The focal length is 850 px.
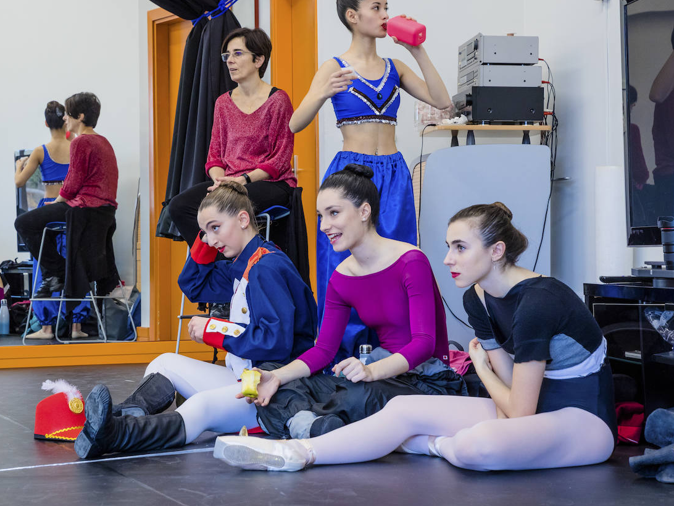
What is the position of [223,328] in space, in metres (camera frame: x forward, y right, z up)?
(2.51, -0.34, -0.23)

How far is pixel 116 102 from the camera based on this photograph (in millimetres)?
4832

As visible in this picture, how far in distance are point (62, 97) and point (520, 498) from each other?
3.71 meters

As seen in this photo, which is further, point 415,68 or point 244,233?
point 415,68

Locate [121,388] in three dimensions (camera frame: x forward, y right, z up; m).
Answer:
(3.72, -0.95, -0.60)

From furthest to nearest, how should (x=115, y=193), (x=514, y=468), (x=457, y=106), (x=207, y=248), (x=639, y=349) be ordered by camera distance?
(x=115, y=193) → (x=457, y=106) → (x=207, y=248) → (x=639, y=349) → (x=514, y=468)

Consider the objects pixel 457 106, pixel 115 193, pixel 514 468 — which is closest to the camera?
pixel 514 468

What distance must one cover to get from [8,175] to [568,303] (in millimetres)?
3371

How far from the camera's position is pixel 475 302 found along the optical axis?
2.24 m

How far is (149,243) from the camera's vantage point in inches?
193

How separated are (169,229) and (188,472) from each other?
226cm

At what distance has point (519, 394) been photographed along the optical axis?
2034 mm

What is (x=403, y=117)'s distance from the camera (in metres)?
4.43

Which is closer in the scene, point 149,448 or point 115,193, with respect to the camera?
point 149,448

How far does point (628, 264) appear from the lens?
3.24 m

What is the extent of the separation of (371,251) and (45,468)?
1088mm

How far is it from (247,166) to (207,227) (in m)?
1.19

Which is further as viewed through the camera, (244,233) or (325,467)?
(244,233)

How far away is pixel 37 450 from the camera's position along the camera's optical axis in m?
2.41

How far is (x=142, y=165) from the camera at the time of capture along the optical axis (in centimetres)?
486

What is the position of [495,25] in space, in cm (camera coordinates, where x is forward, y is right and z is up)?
(452, 85, 121)

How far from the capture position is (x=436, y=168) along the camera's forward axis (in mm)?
3772

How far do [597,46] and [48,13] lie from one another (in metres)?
2.92
